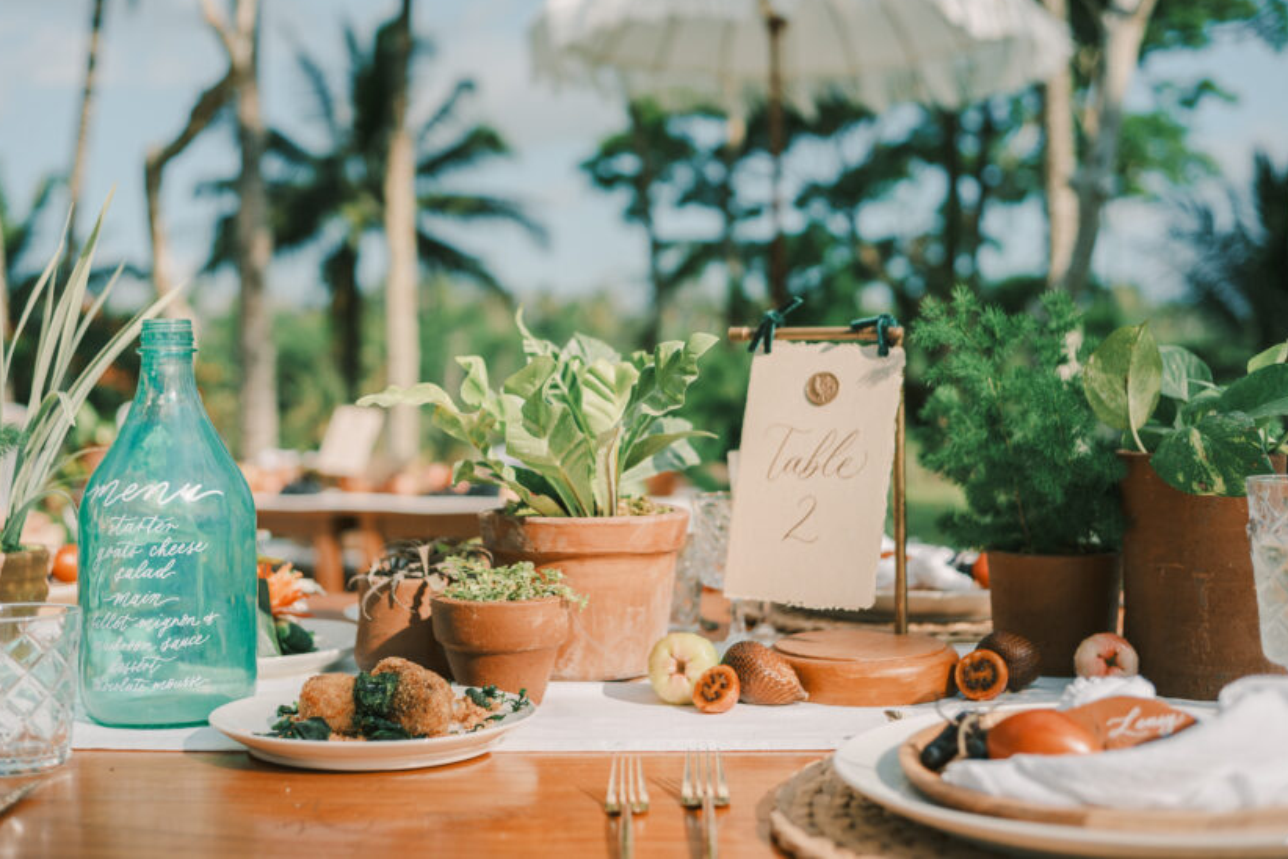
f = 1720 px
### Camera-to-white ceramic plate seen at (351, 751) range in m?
1.26 m

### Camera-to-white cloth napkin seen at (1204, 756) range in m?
1.05 m

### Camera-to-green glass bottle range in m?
1.38 m

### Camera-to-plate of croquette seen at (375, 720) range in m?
1.30 m

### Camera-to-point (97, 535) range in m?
1.38 m

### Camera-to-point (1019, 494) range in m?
1.54 m

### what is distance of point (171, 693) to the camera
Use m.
1.41 m

